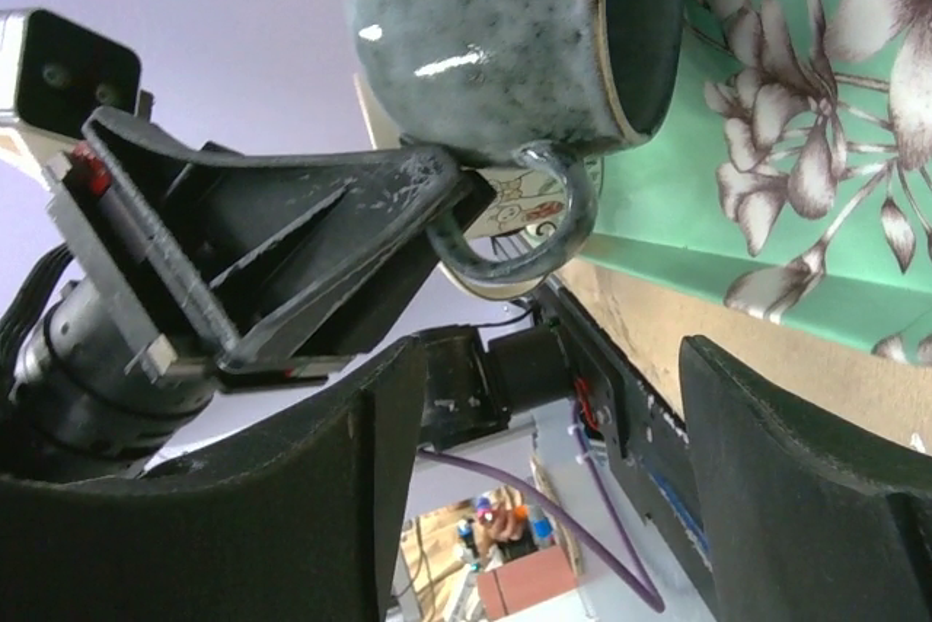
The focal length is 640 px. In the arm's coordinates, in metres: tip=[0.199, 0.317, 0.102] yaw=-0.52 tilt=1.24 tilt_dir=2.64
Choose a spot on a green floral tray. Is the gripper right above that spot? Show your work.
Green floral tray: pixel (854, 193)
Spot straight below the gripper: (865, 255)
Gap right in the image: about -0.011 m
Gap up in the image: about 0.012 m
Image right, in the arm's axes = (cos(yaw), sin(yaw)) = (cos(-0.52), sin(-0.52)) = (0.868, -0.497)
Image up, in the arm's axes = (-sin(yaw), cos(yaw)) = (0.497, 0.868)
Move = gap right * image right + gap up * image up = -0.011 * (0.868, -0.497) + 0.012 * (0.497, 0.868) = (-0.004, 0.016) m
Goal = tip + move = (0.199, 0.317) + (-0.004, 0.016) = (0.195, 0.333) m
Distance to move = sqrt((-0.004)^2 + 0.016^2) = 0.016 m
Lined up (within 0.02 m)? 0.016 < 0.02, so yes
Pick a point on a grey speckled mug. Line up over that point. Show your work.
Grey speckled mug: pixel (514, 18)
Spot straight below the gripper: (865, 255)
Gap right in the image: about -0.065 m
Gap up in the image: about 0.045 m
Image right, in the arm's axes = (cos(yaw), sin(yaw)) = (cos(-0.52), sin(-0.52)) = (0.868, -0.497)
Image up, in the arm's axes = (-sin(yaw), cos(yaw)) = (0.497, 0.868)
Move = gap right * image right + gap up * image up = -0.065 * (0.868, -0.497) + 0.045 * (0.497, 0.868) = (-0.034, 0.071) m
Goal = tip + move = (0.199, 0.317) + (-0.034, 0.071) = (0.165, 0.388) m
Distance to move = sqrt((-0.034)^2 + 0.071^2) = 0.079 m
Lined up already (within 0.02 m)? 0.079 >= 0.02, so no
